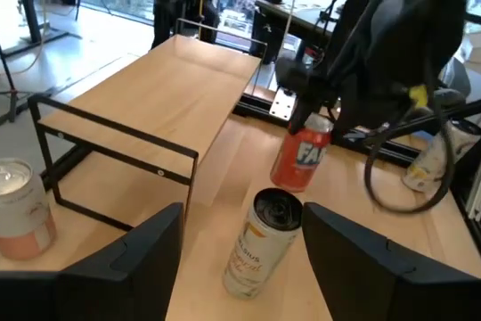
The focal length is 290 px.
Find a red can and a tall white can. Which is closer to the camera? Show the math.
Red can: pixel (303, 148), depth ≈ 42.6 cm
Tall white can: pixel (271, 226), depth ≈ 27.3 cm
Comparison: 27.3 < 42.6
Closer to the camera: tall white can
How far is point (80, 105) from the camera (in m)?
0.37
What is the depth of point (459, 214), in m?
0.57
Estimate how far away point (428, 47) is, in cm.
23.3
